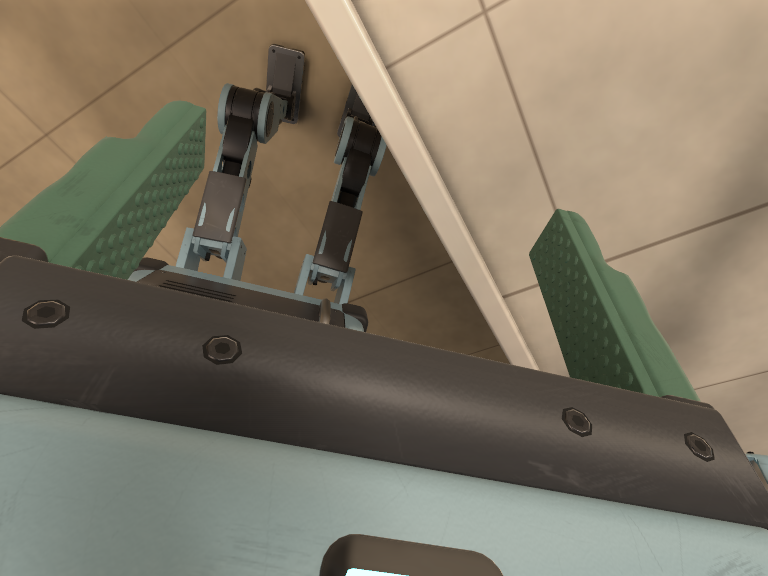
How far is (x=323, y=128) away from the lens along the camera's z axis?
1.365m

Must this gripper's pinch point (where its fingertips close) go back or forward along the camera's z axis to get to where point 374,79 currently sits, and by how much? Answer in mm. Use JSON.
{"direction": "forward", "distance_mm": 246}

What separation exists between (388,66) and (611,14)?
0.182 m

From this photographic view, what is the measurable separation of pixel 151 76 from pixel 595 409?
150.7cm

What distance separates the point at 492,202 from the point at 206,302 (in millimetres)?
454

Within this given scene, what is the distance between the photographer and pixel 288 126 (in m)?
1.363

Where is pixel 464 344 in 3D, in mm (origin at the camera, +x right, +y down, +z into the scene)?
(338, 237, 1961)

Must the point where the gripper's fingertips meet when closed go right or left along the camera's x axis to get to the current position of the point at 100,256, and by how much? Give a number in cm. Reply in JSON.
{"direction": "left", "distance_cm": 5.4}

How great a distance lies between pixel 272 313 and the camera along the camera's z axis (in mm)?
66

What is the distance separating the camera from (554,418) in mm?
67

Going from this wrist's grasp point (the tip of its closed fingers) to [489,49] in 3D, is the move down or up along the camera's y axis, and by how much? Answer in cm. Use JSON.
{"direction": "up", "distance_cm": 16.8}

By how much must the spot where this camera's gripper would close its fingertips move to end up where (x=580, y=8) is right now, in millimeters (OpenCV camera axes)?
(156, -189, 221)

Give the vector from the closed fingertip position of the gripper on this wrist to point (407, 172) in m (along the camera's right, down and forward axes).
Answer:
(0.023, -0.079, 0.302)

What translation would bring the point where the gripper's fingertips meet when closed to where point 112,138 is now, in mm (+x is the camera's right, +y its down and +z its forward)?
(-63, -3, -41)

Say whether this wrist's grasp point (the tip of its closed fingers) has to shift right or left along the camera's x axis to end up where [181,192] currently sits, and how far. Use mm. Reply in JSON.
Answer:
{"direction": "left", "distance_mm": 55}

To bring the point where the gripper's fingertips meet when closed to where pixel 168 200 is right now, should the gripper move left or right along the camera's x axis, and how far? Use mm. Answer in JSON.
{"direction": "left", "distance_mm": 55}

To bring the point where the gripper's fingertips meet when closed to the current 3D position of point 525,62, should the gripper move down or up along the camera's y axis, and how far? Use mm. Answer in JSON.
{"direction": "up", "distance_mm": 160}

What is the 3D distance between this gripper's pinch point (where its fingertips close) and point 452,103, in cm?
31.0

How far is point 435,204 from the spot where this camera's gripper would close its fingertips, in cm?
33.2

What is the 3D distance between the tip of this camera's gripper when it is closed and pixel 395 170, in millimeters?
1339
